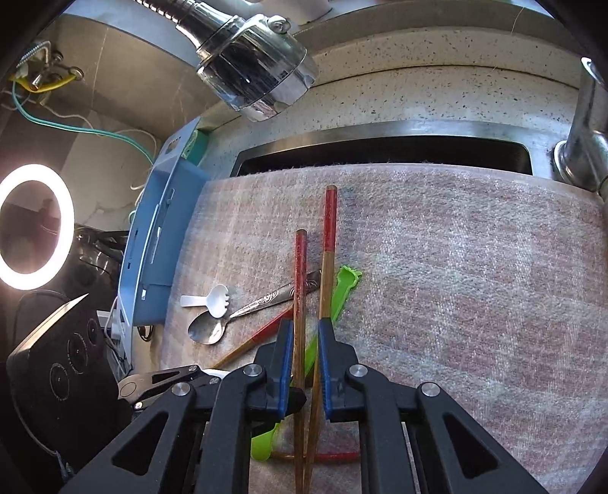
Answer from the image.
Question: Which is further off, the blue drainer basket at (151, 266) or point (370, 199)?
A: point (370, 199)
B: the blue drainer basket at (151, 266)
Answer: B: the blue drainer basket at (151, 266)

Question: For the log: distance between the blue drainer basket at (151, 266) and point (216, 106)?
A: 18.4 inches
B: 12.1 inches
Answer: B: 12.1 inches

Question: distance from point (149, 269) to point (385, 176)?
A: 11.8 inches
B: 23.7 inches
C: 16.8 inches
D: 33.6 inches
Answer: A: 11.8 inches

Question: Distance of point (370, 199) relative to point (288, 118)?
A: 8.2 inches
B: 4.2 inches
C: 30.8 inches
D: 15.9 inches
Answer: A: 8.2 inches

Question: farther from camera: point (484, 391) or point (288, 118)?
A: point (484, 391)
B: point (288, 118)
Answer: B: point (288, 118)

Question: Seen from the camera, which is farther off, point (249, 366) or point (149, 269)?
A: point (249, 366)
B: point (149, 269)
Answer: B: point (149, 269)

